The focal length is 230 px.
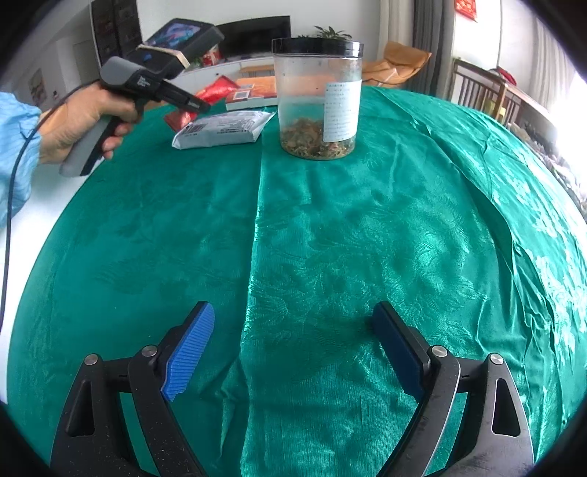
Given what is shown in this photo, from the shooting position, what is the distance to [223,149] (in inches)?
9.41

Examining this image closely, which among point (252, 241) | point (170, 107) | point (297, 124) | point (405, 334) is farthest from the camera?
point (170, 107)

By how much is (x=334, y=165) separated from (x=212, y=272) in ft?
0.476

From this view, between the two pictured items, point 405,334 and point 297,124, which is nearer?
point 405,334

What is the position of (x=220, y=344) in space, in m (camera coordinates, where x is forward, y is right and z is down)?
(0.110, -0.038, 0.055)

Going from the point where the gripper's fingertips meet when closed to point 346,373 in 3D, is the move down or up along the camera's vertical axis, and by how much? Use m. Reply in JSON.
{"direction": "down", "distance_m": 0.029}

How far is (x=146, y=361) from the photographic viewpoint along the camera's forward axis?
0.061 meters

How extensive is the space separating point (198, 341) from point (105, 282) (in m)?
0.119

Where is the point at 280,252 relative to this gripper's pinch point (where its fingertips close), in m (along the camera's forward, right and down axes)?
(0.016, -0.008, -0.030)

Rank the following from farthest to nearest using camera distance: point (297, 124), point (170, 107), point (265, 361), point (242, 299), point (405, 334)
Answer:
point (170, 107) → point (297, 124) → point (242, 299) → point (265, 361) → point (405, 334)

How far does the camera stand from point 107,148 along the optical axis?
170 millimetres

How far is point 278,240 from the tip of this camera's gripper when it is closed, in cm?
4.5

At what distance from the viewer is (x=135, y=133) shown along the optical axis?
0.347 meters

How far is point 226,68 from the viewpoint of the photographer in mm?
2016

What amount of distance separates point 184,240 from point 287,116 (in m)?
0.143

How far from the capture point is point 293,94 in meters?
0.166

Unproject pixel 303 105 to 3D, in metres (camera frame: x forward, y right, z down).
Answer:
(0.170, 0.011, -0.119)

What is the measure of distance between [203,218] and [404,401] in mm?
185

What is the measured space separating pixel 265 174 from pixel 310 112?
70 millimetres

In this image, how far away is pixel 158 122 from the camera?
0.364 meters

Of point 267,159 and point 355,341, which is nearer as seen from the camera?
point 355,341

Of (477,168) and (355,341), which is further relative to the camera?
(477,168)

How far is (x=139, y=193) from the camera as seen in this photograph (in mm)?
204

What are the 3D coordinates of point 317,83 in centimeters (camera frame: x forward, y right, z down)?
(15.0, 2.2, -13.0)

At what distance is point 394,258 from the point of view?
13.7 centimetres

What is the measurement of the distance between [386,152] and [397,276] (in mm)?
155

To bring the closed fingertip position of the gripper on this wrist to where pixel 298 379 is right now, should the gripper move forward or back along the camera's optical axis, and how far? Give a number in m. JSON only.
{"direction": "back", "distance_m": 0.032}
